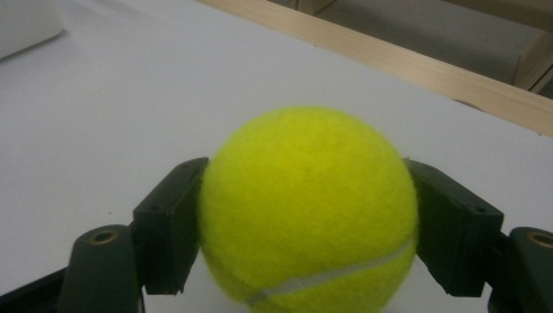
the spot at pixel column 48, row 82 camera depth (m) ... 0.23
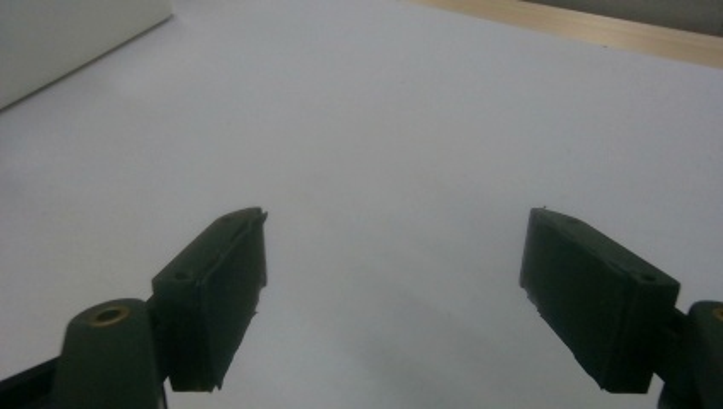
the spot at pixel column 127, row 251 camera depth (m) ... 0.22
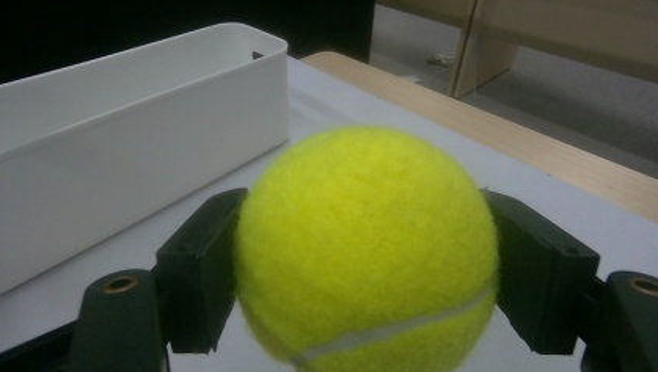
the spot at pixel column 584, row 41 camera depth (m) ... 1.27
